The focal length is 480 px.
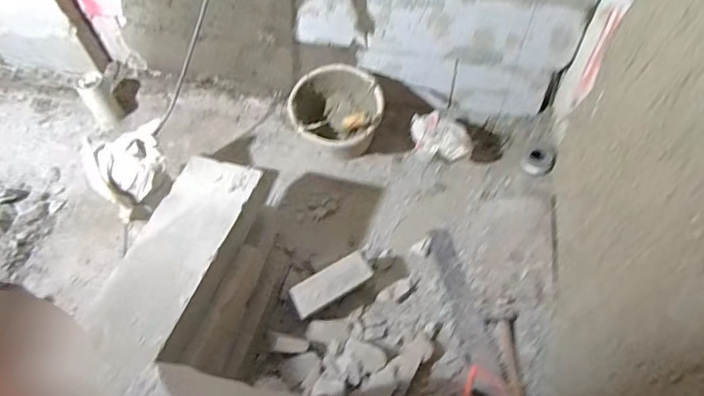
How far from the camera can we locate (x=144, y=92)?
1723 mm

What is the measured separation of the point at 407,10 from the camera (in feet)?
4.384

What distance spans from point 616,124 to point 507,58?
0.507 meters

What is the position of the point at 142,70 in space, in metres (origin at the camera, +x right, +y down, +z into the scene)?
(-0.758, -0.460, 1.726)

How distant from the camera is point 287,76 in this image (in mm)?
1609

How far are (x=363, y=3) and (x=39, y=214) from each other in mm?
1136

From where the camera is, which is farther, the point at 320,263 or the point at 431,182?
the point at 431,182

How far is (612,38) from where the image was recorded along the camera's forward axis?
3.482 ft

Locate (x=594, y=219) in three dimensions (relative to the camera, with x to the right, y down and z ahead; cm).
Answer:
(50.9, 4.6, 100.2)

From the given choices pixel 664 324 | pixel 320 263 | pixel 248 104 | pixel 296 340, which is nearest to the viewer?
pixel 664 324

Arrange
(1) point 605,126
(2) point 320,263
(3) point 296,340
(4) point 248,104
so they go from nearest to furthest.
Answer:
(1) point 605,126, (3) point 296,340, (2) point 320,263, (4) point 248,104

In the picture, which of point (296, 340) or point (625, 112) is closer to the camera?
point (625, 112)

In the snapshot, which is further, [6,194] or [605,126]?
[6,194]

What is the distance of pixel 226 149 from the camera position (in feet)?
5.269

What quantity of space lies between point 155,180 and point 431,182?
0.798 metres

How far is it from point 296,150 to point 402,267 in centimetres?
54.6

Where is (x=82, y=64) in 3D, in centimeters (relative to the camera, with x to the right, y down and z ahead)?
(-96.1, -47.5, 170.0)

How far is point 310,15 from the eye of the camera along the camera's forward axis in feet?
4.579

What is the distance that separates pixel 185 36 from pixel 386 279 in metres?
1.029

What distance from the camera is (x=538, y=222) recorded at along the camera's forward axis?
1.309m

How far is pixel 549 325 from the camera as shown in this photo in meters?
1.134

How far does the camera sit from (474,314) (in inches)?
48.17

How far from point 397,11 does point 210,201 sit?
29.35 inches
